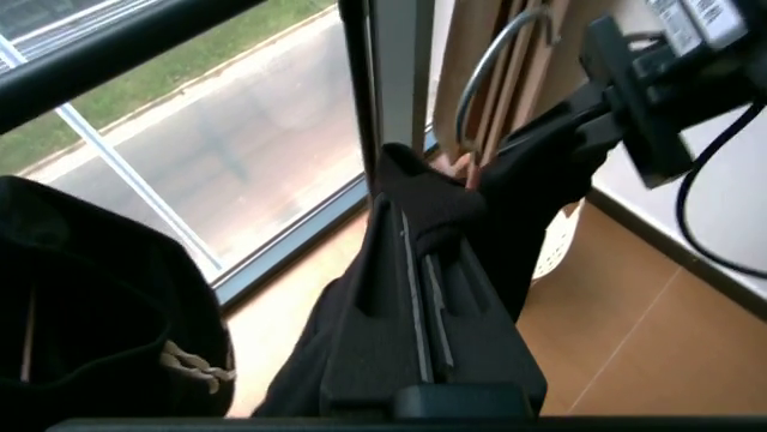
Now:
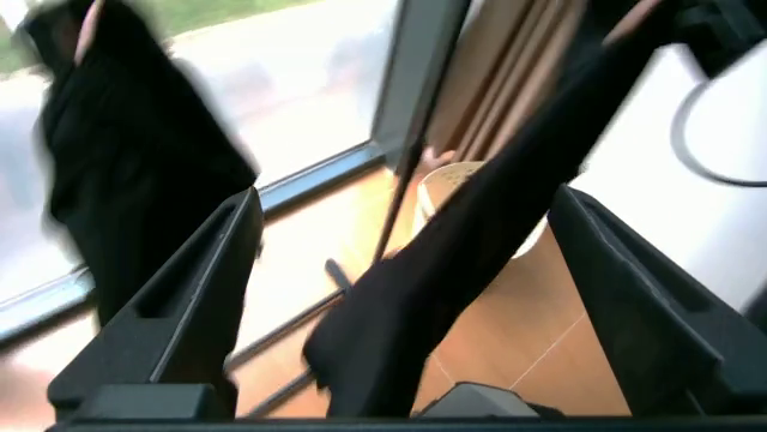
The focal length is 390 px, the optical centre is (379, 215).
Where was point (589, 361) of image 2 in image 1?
[659, 369]
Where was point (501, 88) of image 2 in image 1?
[506, 83]
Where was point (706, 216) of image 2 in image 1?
out of view
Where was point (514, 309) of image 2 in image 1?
[563, 317]
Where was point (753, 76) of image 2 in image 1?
out of view
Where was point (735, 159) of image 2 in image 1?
out of view
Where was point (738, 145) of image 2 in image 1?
out of view
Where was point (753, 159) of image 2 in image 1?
out of view
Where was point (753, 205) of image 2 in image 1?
out of view
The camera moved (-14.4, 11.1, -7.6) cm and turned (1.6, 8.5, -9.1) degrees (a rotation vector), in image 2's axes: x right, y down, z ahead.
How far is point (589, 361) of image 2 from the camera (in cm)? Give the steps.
Match in image 1: (659, 369)
Lens distortion: small
Corrected for the turn = (659, 369) rotated by (-1.6, -8.5, 9.1) degrees = (557, 403)
Disparity in y = 403 - 361 = 42 px
Pixels from centre = 403 - 215 = 188 px
Depth = (focal length × move down - pixels from centre × move ahead) / disparity = (390 × 11.1 - 188 × (-7.6)) / 42 = (4329 - (-1428.8)) / 42 = 5757.8 / 42 = 137.1 cm
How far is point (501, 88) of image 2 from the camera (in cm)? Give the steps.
Match in image 1: (506, 83)
Lens distortion: small
Corrected for the turn = (506, 83) rotated by (-1.6, -8.5, 9.1) degrees = (461, 116)
Disparity in x = 461 - 501 = -40 px
Pixels from centre = 461 - 379 = 82 px
Depth = (focal length × move right - pixels from centre × move ahead) / disparity = (390 × (-14.4) - 82 × (-7.6)) / (-40) = (-5616 - (-623.2)) / (-40) = -4992.8 / (-40) = 124.8 cm
